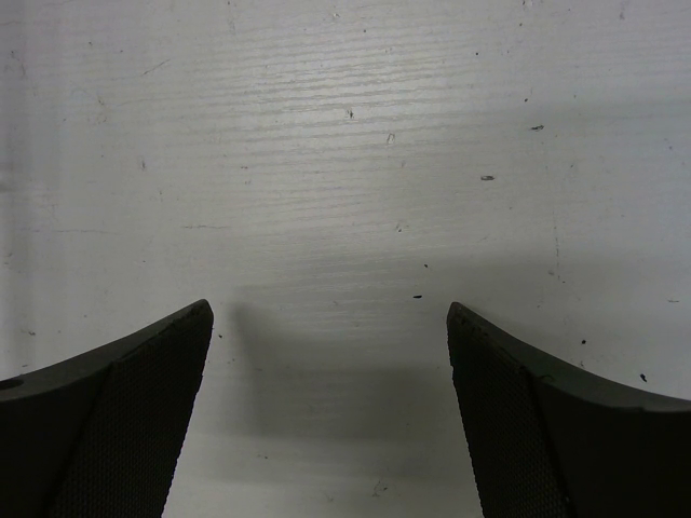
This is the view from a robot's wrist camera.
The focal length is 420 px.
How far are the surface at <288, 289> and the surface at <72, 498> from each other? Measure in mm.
The vector from the surface at <288, 289> to the surface at <72, 498> has a length of 94 mm.
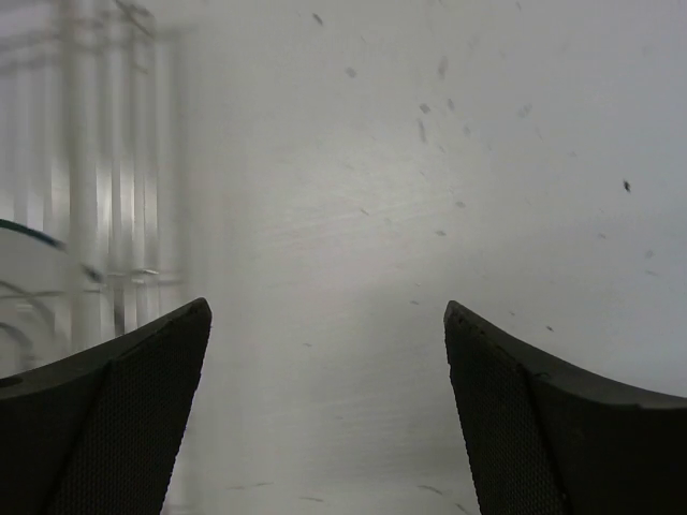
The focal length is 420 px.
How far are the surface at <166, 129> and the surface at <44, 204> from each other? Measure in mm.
The vector from the surface at <166, 129> to the surface at <44, 204> has a length of 126 mm.
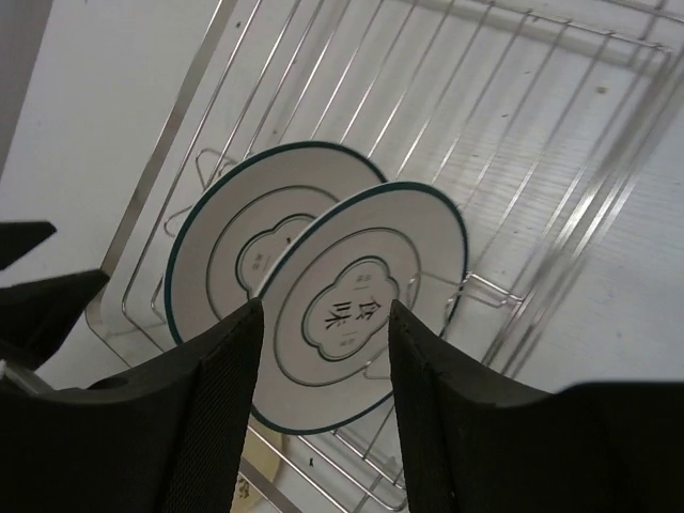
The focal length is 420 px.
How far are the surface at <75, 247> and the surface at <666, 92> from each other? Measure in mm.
The vector from the surface at <75, 247> to the surface at <666, 92> has a length of 623 mm.
